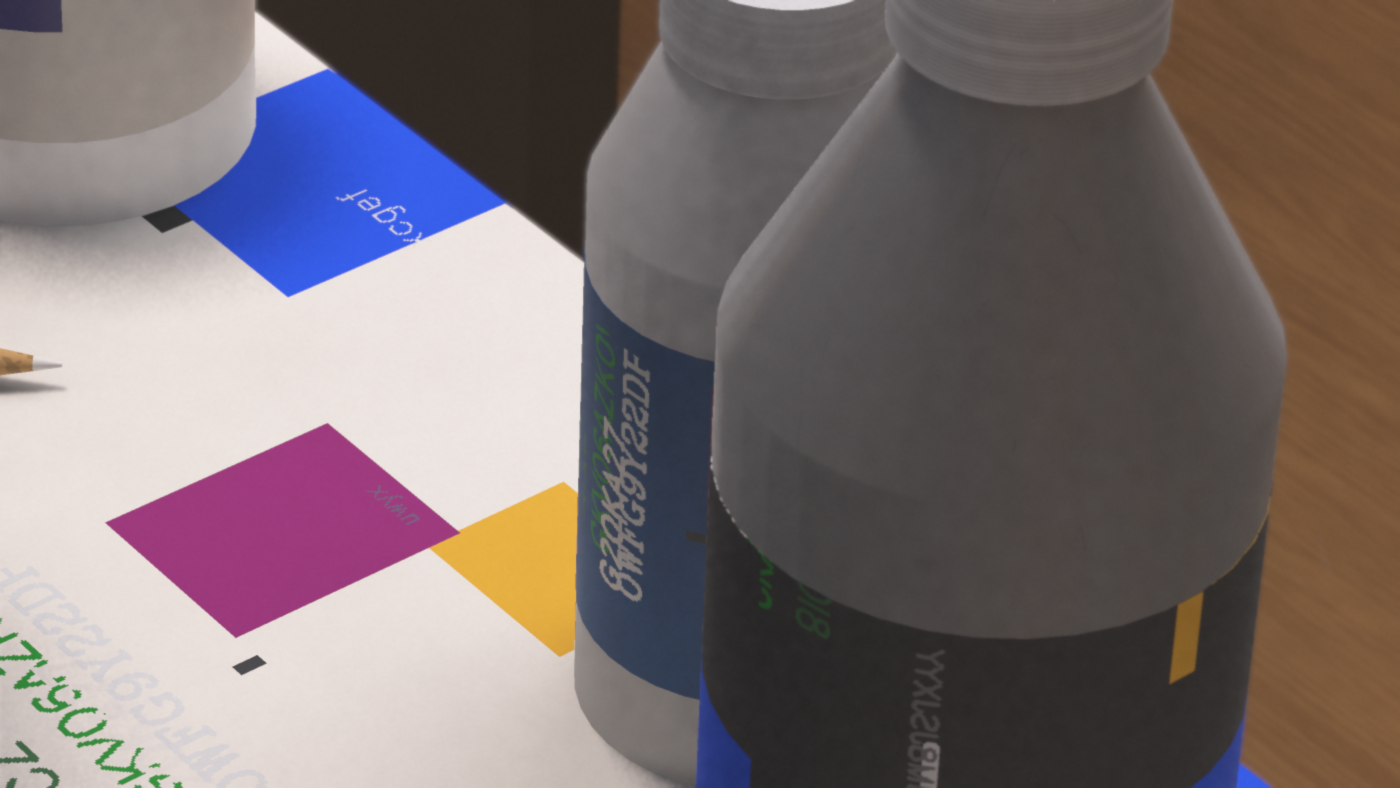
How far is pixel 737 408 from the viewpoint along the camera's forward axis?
0.614 metres

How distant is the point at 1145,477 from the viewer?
0.600m

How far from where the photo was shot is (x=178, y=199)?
0.847 m

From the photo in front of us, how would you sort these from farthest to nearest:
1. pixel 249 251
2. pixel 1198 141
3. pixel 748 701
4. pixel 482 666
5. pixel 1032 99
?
1. pixel 1198 141
2. pixel 249 251
3. pixel 482 666
4. pixel 748 701
5. pixel 1032 99

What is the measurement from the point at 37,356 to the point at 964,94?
252 mm

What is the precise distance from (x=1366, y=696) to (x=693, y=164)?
1421 mm

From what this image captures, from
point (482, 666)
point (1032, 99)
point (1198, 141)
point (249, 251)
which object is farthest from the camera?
point (1198, 141)

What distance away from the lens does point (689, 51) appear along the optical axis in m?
0.691

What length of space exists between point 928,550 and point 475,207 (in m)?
0.258

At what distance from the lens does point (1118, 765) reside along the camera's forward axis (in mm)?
623

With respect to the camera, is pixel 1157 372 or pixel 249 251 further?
pixel 249 251

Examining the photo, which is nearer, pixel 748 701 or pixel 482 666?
pixel 748 701

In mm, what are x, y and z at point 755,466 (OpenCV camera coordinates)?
(6, 8, 613)

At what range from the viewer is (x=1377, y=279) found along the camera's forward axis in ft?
7.538

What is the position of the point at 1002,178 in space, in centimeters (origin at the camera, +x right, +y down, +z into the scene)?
(3.2, -2.2, 59.1)

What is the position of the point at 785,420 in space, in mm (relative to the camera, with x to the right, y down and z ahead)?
(9, 3, 606)

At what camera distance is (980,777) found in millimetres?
620

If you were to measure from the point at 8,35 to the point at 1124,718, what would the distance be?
0.869 ft

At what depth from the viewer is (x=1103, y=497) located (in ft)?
1.963

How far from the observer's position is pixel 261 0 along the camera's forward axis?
1900 millimetres

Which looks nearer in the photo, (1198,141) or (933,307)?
(933,307)

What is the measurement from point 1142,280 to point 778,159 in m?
0.103

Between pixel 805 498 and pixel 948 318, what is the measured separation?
2.7 centimetres
